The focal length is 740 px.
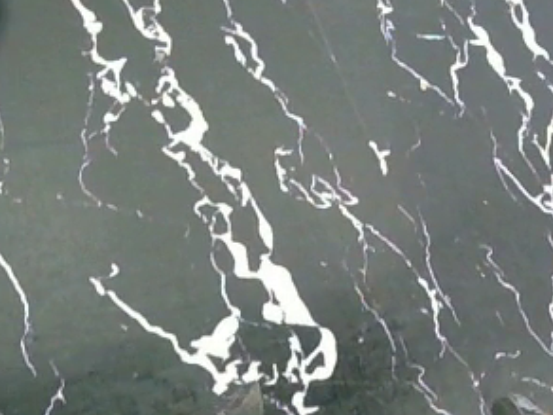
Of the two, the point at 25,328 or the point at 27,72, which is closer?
the point at 25,328

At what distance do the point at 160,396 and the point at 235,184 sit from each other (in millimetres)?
90

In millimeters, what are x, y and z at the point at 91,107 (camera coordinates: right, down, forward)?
(-67, -36, 293)

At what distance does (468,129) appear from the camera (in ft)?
1.16

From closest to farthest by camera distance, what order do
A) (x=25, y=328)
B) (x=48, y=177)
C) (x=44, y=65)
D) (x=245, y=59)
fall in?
(x=25, y=328), (x=48, y=177), (x=44, y=65), (x=245, y=59)

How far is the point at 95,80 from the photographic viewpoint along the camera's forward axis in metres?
0.30

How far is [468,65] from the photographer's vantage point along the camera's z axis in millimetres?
372

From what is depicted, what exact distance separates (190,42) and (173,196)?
0.237 ft

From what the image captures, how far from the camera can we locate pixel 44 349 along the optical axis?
0.25 m

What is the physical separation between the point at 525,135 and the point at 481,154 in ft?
0.11

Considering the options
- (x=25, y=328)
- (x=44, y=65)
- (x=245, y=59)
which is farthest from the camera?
(x=245, y=59)

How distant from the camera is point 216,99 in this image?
0.31 m

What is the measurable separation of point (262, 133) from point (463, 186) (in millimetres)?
95

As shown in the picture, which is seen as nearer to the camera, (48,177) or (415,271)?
(48,177)

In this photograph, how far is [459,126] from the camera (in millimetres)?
350

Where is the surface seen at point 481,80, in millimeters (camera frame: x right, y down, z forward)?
(103, -64, 370)

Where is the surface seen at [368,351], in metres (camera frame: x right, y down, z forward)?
(0.035, 0.055, 0.280)

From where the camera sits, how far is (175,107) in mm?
305

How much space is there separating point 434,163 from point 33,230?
17.1cm

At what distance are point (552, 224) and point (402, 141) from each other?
8.3 cm

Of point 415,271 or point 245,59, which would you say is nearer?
point 415,271

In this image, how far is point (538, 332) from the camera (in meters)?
0.31

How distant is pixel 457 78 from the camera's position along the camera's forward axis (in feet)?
1.20
